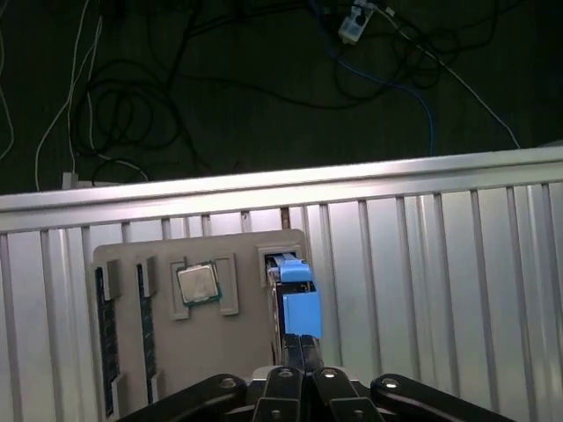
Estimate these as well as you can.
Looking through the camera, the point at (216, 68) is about 117.9 cm away.
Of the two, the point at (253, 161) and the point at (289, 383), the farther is the point at (253, 161).
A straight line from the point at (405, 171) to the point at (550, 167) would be 15.9 cm long.
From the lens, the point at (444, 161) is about 36.0 cm away.
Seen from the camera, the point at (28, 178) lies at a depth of 116.6 cm.
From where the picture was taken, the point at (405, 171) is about 35.9 cm away.
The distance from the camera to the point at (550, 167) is 36.7 cm.
